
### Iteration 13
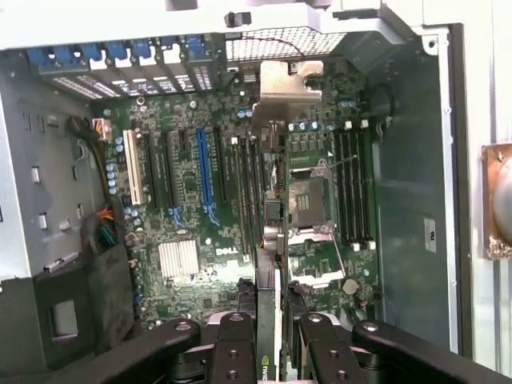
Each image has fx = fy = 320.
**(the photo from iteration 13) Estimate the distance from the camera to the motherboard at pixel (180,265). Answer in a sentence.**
I'd estimate 381 mm.

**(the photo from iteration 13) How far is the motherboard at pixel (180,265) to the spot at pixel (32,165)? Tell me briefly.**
Looks like 192 mm.


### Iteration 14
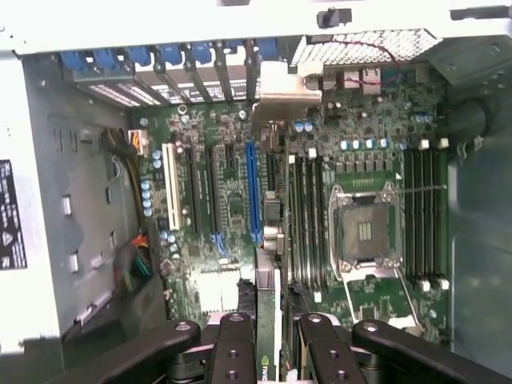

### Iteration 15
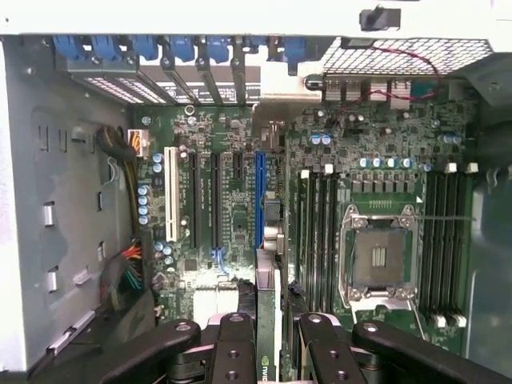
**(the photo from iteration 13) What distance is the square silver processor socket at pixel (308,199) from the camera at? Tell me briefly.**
Roughly 388 mm.

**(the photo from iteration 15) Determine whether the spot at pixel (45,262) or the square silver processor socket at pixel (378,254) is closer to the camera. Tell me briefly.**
Closer: the spot at pixel (45,262)

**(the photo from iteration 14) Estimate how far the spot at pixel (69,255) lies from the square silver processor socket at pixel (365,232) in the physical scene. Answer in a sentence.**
The distance is about 271 mm.

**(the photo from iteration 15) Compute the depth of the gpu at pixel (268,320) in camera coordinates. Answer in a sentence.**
It's 128 mm away.

